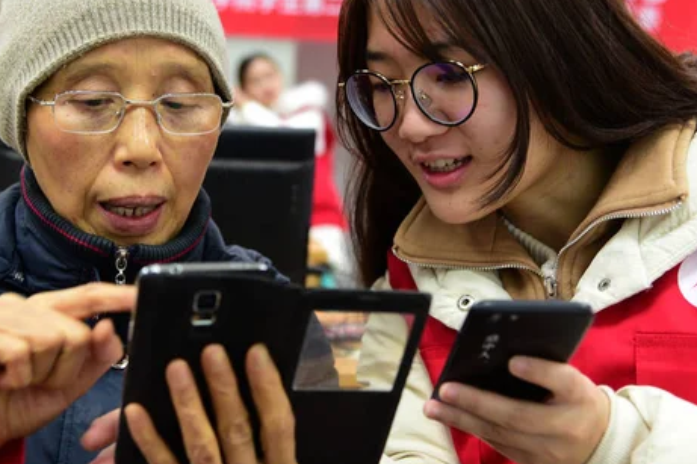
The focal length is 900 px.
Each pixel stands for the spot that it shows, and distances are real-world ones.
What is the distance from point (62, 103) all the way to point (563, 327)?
2.52 ft

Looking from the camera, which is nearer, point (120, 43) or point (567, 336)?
point (567, 336)

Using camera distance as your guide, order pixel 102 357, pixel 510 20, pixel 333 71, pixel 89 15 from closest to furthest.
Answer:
pixel 102 357 < pixel 89 15 < pixel 510 20 < pixel 333 71

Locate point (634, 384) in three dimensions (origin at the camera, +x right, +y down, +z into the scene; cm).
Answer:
(46, 25, 148)

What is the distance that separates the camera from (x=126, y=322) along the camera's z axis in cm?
121

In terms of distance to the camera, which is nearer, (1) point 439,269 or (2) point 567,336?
(2) point 567,336

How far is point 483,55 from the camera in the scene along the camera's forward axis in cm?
151

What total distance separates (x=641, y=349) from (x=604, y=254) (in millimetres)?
168

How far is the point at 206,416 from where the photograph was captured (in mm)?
991

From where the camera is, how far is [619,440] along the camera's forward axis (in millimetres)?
1234

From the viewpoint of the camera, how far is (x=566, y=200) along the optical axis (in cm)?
170

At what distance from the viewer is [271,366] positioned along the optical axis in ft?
3.22

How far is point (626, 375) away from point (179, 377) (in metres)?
0.85

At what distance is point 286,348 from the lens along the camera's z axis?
0.99m

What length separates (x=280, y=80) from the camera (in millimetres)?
6145

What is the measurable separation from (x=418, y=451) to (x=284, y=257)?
70 centimetres

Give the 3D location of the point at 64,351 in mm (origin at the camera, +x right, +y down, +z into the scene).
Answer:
(-302, 127, 947)

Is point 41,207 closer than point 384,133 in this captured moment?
Yes

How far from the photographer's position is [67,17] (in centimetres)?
127

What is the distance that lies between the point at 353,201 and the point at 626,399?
31.2 inches

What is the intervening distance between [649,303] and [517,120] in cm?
37

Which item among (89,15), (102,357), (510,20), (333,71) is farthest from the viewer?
(333,71)

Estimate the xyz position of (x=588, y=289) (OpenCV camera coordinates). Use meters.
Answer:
(0.40, 0.10, 1.52)
